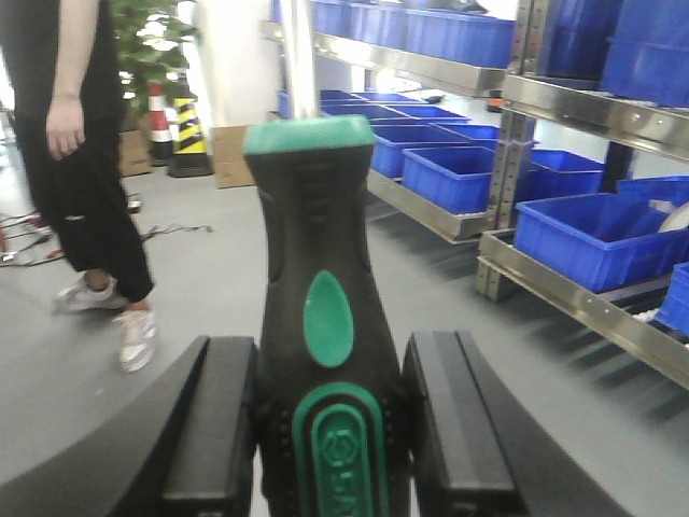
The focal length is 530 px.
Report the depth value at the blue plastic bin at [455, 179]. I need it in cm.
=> Roughly 192.0 centimetres.
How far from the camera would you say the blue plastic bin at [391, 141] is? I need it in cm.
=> 252.7 centimetres or so.
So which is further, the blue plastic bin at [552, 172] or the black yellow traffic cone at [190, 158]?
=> The black yellow traffic cone is the farther one.
